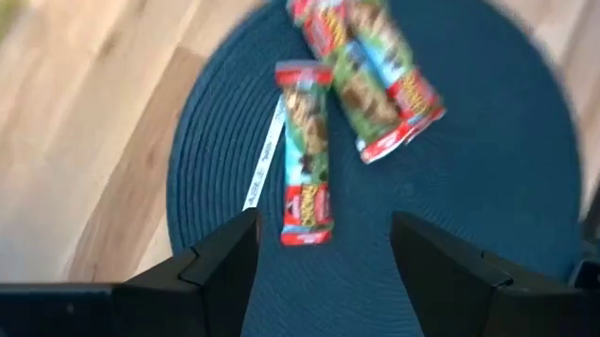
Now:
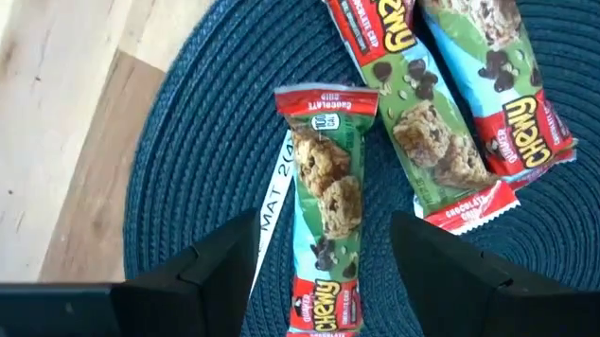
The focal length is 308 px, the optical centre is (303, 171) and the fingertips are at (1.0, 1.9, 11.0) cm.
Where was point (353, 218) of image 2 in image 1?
[323, 140]
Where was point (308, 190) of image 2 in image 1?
[296, 123]
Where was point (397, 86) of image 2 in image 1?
[342, 64]
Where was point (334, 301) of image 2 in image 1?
[314, 200]
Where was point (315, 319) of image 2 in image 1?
[301, 216]
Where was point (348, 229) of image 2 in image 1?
[320, 147]
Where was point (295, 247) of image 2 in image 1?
[287, 165]
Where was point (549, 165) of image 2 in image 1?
[429, 113]
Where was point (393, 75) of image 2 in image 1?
[339, 59]
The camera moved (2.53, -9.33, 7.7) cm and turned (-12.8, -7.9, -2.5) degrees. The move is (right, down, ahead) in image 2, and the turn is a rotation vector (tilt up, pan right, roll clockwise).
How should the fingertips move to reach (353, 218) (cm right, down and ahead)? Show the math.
Same point in image 1: (323, 140)
Lens distortion: small
Corrected for the turn = (323, 140) rotated by (12.8, 7.9, 2.5) degrees = (372, 68)
Shift in y = 68 - 218 = -150 px
Pixels from centre = 68 - 171 = -103 px
Depth = (focal length * move down - pixels from centre * move ahead) / shift = (308 * (-9.33) - (-103) * 7.7) / (-150) = (-2873.64 - (-793.1)) / (-150) = -2080.54 / (-150) = 13.9 cm
Right of the camera = (x - centre x) * depth / focal length = (353 - 303) * 13.9 / 308 = 2.3 cm
Down from the camera = (y - centre y) * depth / focal length = (218 - 171) * 13.9 / 308 = 2.1 cm
From the fingertips = (right, down, depth) - fingertips = (2.3, 2.1, 13.9) - (1.0, 1.9, 11.0) = (1.3, 0.2, 2.9) cm
Between the fingers? no
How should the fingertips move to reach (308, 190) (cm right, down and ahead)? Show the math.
Same point in image 1: (296, 123)
Lens distortion: small
Corrected for the turn = (296, 123) rotated by (12.8, 7.9, 2.5) degrees = (344, 49)
Shift in y = 49 - 190 = -141 px
Pixels from centre = 49 - 171 = -122 px
Depth = (focal length * move down - pixels from centre * move ahead) / shift = (308 * (-9.33) - (-122) * 7.7) / (-141) = (-2873.64 - (-939.4)) / (-141) = -1934.24 / (-141) = 13.7 cm
Right of the camera = (x - centre x) * depth / focal length = (308 - 303) * 13.7 / 308 = 0.2 cm
Down from the camera = (y - centre y) * depth / focal length = (190 - 171) * 13.7 / 308 = 0.8 cm
From the fingertips = (right, down, depth) - fingertips = (0.2, 0.8, 13.7) - (1.0, 1.9, 11.0) = (-0.8, -1.1, 2.7) cm
Between the fingers? no
